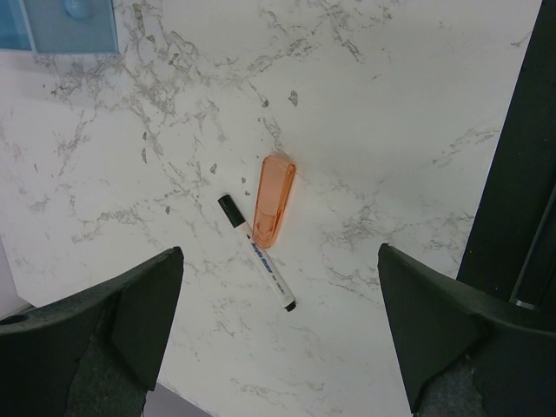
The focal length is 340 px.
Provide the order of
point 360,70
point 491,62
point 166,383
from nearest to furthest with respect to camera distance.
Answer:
point 491,62 → point 360,70 → point 166,383

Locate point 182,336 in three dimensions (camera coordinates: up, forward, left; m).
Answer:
(-0.160, 0.428, 0.128)

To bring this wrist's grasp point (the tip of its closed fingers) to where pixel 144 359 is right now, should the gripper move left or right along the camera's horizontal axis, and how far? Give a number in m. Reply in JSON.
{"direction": "left", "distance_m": 0.043}

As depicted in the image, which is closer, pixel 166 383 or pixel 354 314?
pixel 354 314

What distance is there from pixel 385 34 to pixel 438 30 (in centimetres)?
3.1

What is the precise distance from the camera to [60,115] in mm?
402

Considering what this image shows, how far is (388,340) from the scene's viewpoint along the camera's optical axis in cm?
28.5

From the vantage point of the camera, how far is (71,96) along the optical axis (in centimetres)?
38.1

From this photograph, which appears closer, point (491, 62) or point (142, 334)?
point (142, 334)

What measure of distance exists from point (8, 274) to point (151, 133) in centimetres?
51.8

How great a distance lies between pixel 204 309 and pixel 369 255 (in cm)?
21.4

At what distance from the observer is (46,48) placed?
27.1cm

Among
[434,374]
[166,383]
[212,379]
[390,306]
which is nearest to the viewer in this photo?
[434,374]

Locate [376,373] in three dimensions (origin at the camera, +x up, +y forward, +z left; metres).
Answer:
(-0.147, 0.303, -0.084)

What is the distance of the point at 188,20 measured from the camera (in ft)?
0.911

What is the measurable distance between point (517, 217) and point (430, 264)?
64mm

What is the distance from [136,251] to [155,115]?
17.6 centimetres

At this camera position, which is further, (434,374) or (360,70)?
(360,70)

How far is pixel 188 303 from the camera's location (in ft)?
1.310

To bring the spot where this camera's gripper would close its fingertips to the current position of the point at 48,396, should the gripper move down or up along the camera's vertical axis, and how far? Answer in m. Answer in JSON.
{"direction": "down", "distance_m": 0.019}

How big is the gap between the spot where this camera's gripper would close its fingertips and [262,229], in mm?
148

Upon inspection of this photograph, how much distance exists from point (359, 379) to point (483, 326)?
0.915 feet

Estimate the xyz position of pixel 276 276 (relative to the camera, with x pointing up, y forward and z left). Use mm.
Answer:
(-62, 315, 6)

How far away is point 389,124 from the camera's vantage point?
0.230 m

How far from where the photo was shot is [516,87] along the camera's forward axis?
0.192m

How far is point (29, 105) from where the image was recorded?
42.7cm

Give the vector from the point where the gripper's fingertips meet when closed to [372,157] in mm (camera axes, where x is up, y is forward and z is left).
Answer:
(56, 93, -65)
